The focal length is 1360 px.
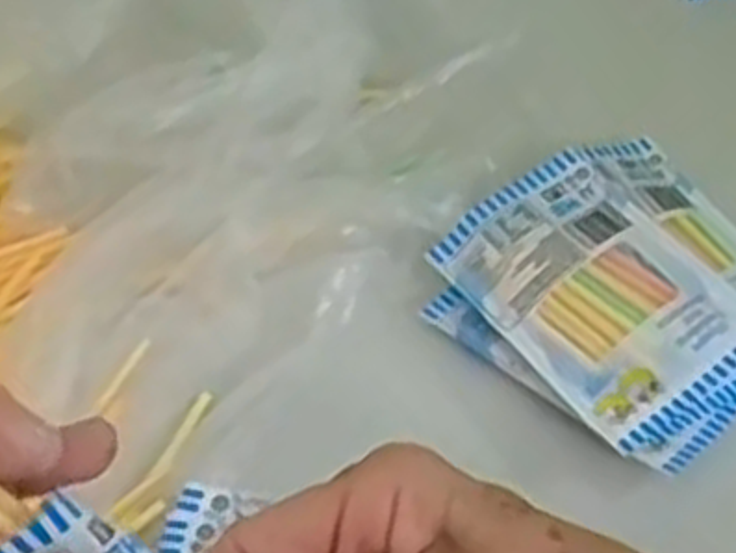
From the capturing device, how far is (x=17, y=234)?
1.578ft

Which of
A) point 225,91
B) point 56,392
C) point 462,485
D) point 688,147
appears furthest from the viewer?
point 688,147

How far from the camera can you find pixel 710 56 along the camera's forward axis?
544mm

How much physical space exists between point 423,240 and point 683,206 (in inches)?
3.63

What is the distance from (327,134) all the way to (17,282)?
11.6 centimetres

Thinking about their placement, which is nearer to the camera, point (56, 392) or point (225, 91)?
point (56, 392)

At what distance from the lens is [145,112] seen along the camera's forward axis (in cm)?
46.3

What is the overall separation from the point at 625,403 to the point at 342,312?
10.1cm

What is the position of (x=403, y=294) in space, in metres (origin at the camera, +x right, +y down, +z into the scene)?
(0.012, 0.006, 0.474)

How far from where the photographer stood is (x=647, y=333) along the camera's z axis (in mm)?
428

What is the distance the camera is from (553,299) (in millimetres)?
444

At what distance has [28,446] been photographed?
300 mm

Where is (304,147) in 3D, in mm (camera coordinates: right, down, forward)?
(-22, -46, 491)

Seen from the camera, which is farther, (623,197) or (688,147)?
(688,147)

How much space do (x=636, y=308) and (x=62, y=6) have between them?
21.7 cm

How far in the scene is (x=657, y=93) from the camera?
55.8 centimetres

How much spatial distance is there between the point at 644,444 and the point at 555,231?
0.079 metres

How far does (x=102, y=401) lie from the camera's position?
0.433 metres

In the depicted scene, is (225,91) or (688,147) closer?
(225,91)

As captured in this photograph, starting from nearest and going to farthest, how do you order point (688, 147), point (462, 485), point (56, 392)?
point (462, 485) < point (56, 392) < point (688, 147)

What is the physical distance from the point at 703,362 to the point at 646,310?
0.083ft

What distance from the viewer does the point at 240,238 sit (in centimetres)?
46.4

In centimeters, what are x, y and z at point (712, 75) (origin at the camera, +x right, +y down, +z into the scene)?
(14.1, -8.2, 54.4)
